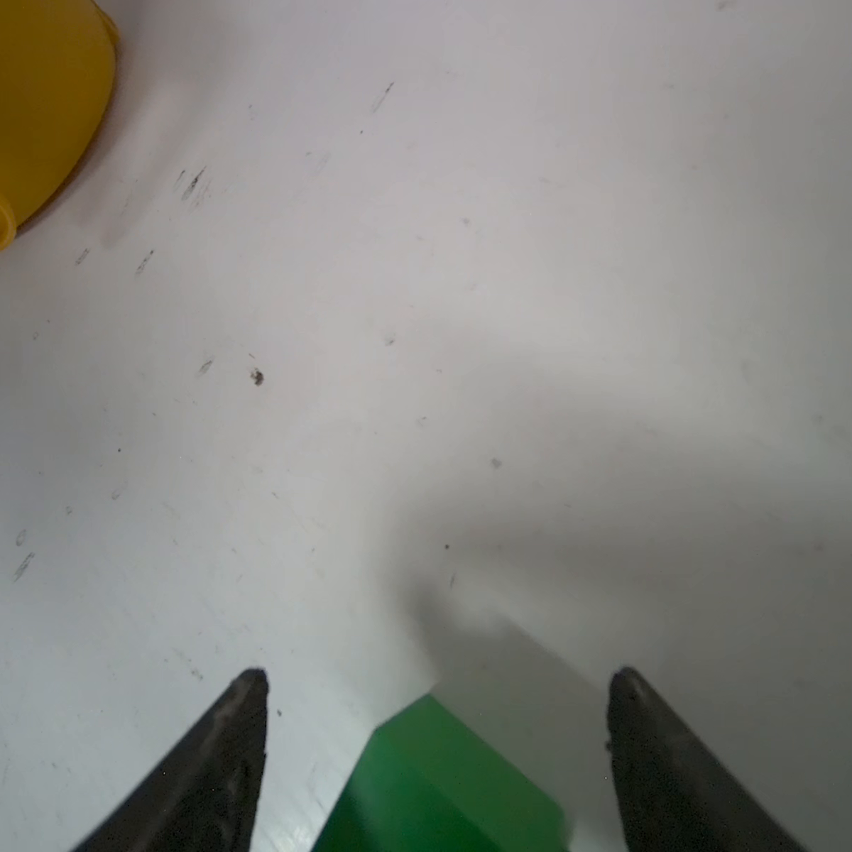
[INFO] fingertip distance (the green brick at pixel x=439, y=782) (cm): 1.6
